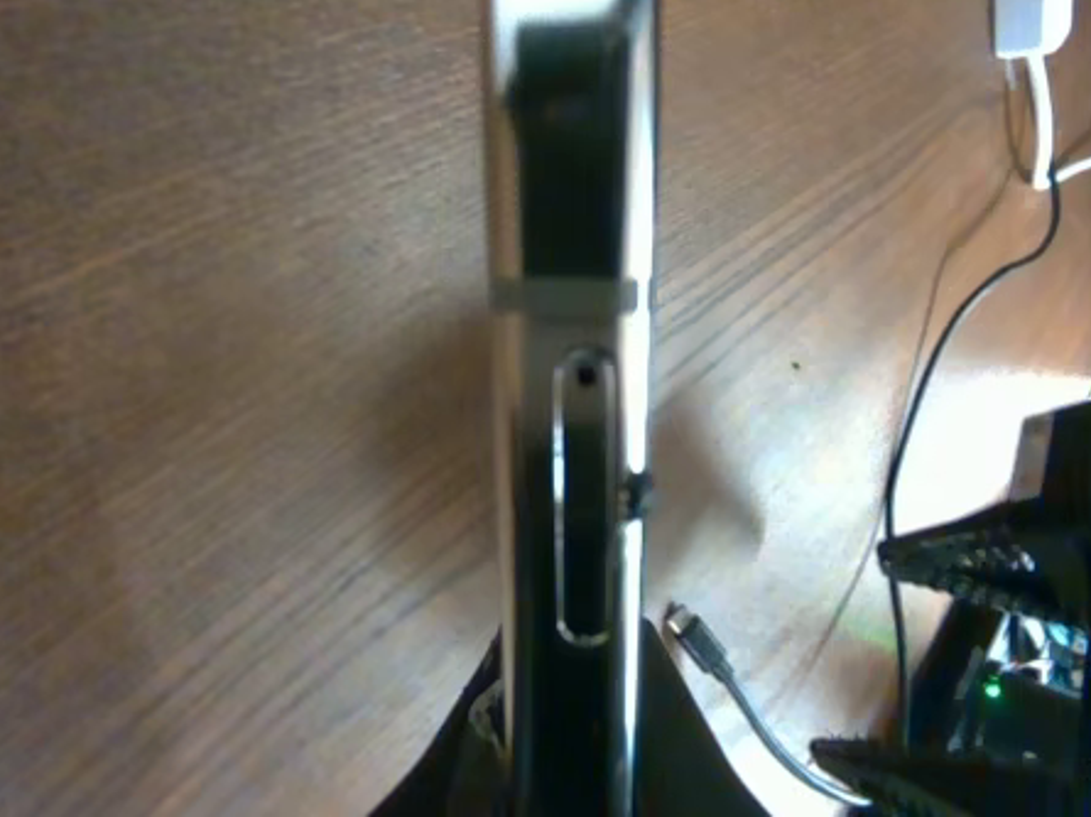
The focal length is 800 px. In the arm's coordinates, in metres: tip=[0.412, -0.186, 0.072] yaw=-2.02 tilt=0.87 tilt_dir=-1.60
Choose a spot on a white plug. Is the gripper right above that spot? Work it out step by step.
White plug: at (1043, 30)
Spot straight below the gripper: (266, 508)
Offset right in the picture ≈ 0.406 m
Offset up in the picture ≈ 0.170 m
Picture right, in the arm's axes = (cos(yaw), sin(yaw)) = (cos(-2.02), sin(-2.02)) = (-0.434, -0.901)
Picture up, in the arm's axes = (-sin(yaw), cos(yaw)) = (0.901, -0.434)
Move = offset right · picture right + offset up · picture up = 0.406 · (-0.434, -0.901) + 0.170 · (0.901, -0.434) = (-0.023, -0.440) m
New position = tip + move = (0.412, -0.186) + (-0.023, -0.440) = (0.389, -0.626) m
Length of the move = √((-0.023)² + (-0.440)²) = 0.441 m
Lined up (within 0.02 m)? 0.441 ≥ 0.02, so no
